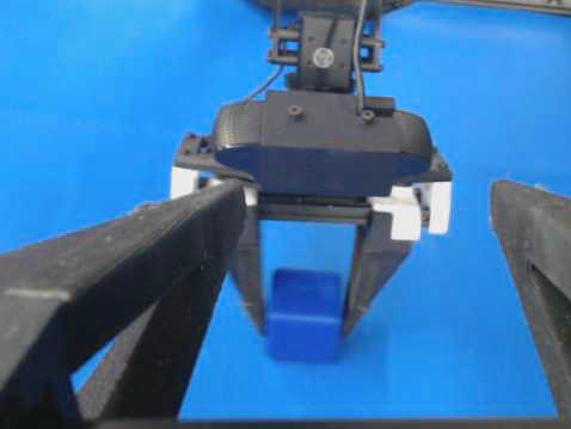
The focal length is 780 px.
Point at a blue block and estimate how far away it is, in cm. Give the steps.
Location: (306, 296)
Opposite edges: (302, 361), (307, 270)
Size in pixels = √((307 − 302)² + (361 − 270)²) = 91 px
True size ≈ 5.3 cm
Depth = focal length × true size ÷ size in pixels = 780 × 5.3 ÷ 91 = 45.4 cm
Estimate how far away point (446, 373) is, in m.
0.463
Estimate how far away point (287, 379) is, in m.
0.440
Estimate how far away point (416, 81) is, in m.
0.679
